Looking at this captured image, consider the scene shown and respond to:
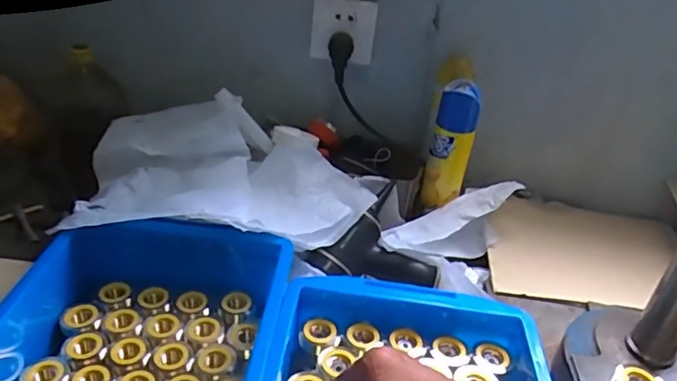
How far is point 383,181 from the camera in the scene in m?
0.719

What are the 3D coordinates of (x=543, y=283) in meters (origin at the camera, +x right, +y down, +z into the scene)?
(0.305, 0.138, 0.817)

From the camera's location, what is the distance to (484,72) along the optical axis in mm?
778

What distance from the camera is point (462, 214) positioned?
0.724m

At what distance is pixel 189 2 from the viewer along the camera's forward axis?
0.776 m

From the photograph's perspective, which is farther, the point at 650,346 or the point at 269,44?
the point at 269,44

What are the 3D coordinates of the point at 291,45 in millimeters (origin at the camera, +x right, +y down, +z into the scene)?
(-66, -205, 776)

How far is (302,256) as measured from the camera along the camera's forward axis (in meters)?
0.652

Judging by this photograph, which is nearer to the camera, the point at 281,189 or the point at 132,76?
the point at 281,189

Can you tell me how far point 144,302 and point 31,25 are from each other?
44.9cm

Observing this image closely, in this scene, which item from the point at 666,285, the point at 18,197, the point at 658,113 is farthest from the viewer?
the point at 658,113

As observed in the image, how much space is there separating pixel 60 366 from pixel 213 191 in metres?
0.249

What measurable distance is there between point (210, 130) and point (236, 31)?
6.81 inches

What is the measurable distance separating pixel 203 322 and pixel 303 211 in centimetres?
19.0

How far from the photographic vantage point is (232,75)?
0.814 meters

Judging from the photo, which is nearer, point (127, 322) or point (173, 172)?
point (127, 322)

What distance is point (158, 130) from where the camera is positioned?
735 millimetres

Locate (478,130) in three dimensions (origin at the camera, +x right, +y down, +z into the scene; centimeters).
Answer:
(21.1, -8.9, 82.2)

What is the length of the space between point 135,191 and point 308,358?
31.5 centimetres

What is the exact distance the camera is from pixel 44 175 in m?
0.744

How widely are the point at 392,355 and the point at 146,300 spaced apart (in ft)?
1.052

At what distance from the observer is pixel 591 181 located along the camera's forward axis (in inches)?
32.81

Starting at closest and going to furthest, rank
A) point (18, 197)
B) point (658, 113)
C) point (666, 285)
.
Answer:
1. point (666, 285)
2. point (18, 197)
3. point (658, 113)
